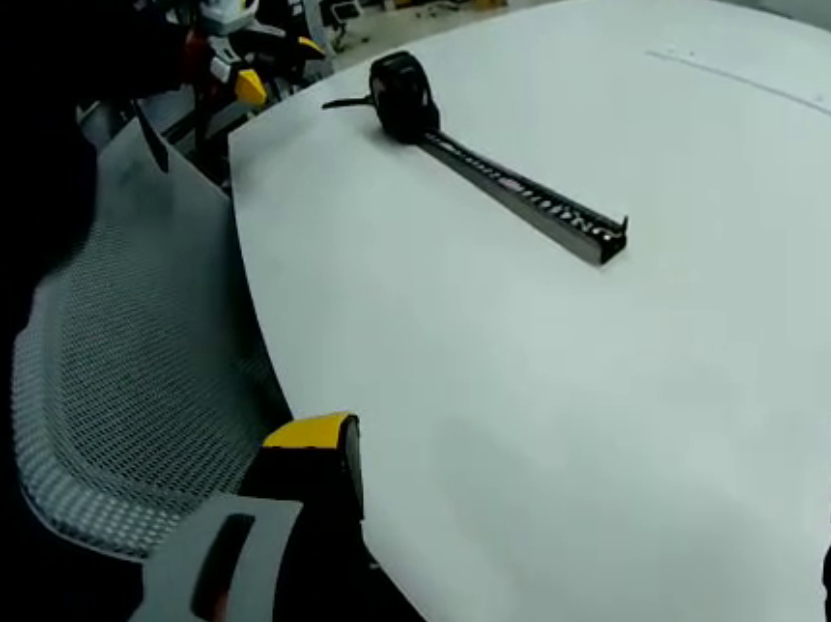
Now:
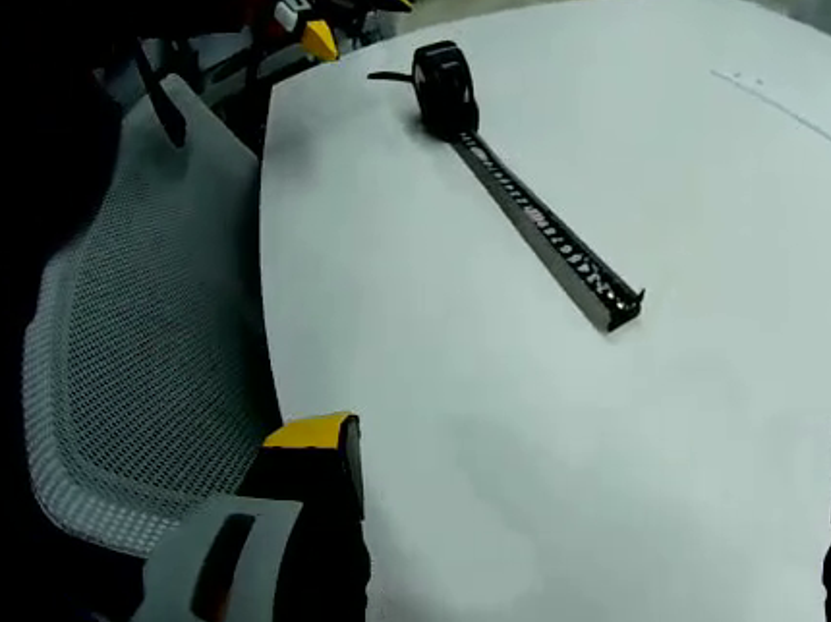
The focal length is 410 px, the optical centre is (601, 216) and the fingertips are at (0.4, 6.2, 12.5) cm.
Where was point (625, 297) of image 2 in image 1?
[611, 228]
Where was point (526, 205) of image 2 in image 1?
[499, 178]
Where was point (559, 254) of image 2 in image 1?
[539, 209]
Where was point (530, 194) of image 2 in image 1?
[501, 168]
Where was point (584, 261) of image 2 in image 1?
[565, 210]
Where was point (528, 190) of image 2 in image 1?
[498, 165]
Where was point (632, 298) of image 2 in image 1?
[617, 229]
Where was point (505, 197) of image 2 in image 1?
[478, 176]
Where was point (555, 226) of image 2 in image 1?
[531, 189]
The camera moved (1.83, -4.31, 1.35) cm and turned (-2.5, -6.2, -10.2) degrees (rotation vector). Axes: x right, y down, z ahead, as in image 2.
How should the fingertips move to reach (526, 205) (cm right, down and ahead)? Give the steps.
In image 1: (499, 178)
Lens distortion: small
Without the rotation = (499, 178) rotated by (2.5, 6.2, 10.2) degrees = (554, 148)
Shift in y = 148 - 205 = -57 px
Pixels from centre = 148 - 216 = -68 px
Depth = (focal length × move down - pixels from centre × move ahead) / shift = (410 × (-4.31) - (-68) × 1.35) / (-57) = (-1767.1 - (-91.8)) / (-57) = -1675.3 / (-57) = 29.4 cm
Right of the camera = (x - centre x) × depth / focal length = (526 - 601) × 29.4 / 410 = -5.4 cm
Down from the camera = (y - centre y) × depth / focal length = (205 - 216) × 29.4 / 410 = -0.8 cm
From the fingertips = (right, down, depth) - fingertips = (-5.4, -0.8, 29.4) - (0.4, 6.2, 12.5) = (-5.8, -7.0, 16.9) cm
Would closing now pinch that exact spot? no
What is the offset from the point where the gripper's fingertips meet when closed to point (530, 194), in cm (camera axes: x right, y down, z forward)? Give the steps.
In image 1: (501, 168)
Lens distortion: small
Without the rotation = (501, 168) rotated by (2.5, 6.2, 10.2) degrees = (558, 138)
Shift in y = 138 - 194 = -56 px
Pixels from centre = 138 - 216 = -78 px
Depth = (focal length × move down - pixels from centre × move ahead) / shift = (410 × (-4.31) - (-78) × 1.35) / (-56) = (-1767.1 - (-105.3)) / (-56) = -1661.8 / (-56) = 29.7 cm
Right of the camera = (x - centre x) × depth / focal length = (530 - 601) × 29.7 / 410 = -5.1 cm
Down from the camera = (y - centre y) × depth / focal length = (194 - 216) × 29.7 / 410 = -1.6 cm
From the fingertips = (right, down, depth) - fingertips = (-5.1, -1.6, 29.7) - (0.4, 6.2, 12.5) = (-5.5, -7.8, 17.2) cm
Would closing now pinch that exact spot? no
